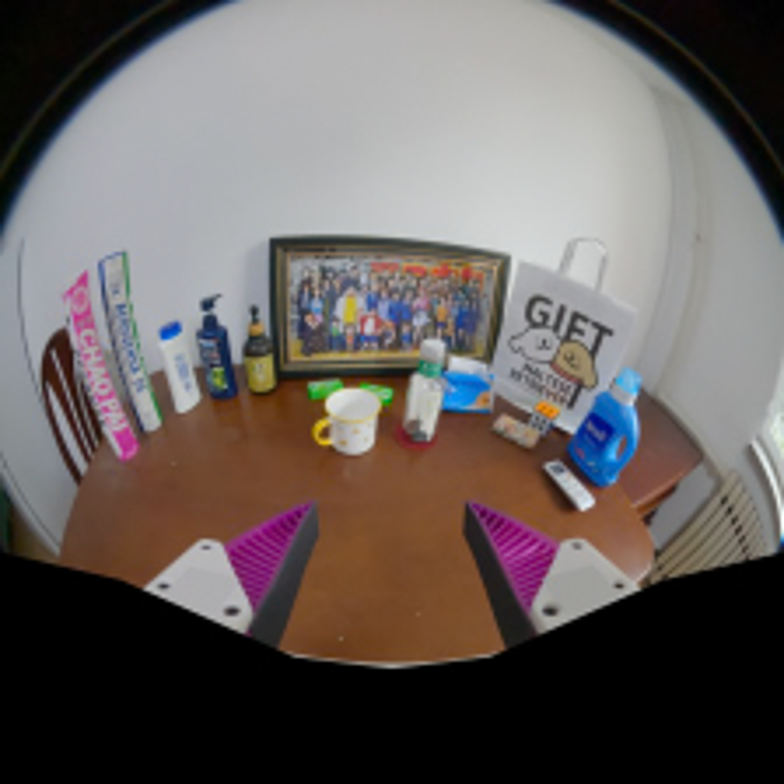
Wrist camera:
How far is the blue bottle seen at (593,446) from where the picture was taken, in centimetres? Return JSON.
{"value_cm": 52.2}
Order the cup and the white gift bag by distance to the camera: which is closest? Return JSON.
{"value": "cup"}
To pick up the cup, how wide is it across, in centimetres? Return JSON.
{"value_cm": 9.1}
